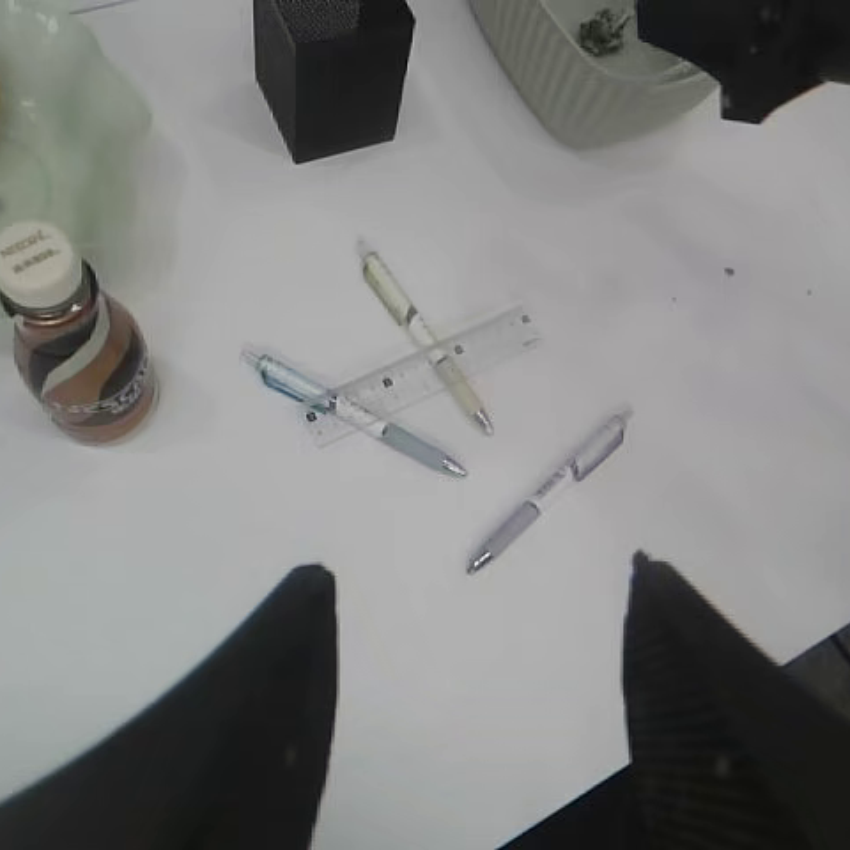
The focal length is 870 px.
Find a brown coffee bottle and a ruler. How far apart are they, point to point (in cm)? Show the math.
Brown coffee bottle: pixel (78, 349), depth: about 38.6 cm
Ruler: pixel (484, 346), depth: about 55.0 cm
Offset across the image: about 18.2 cm
Depth offset = 55.0 - 38.6 = 16.4 cm
Total distance = sqrt(offset across the image^2 + depth offset^2) = sqrt(18.2^2 + 16.4^2) = 24.5 cm
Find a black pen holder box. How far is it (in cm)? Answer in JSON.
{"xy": [330, 57], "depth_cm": 48.8}
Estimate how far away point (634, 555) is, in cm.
52.2
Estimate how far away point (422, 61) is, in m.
0.619
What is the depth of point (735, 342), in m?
0.589
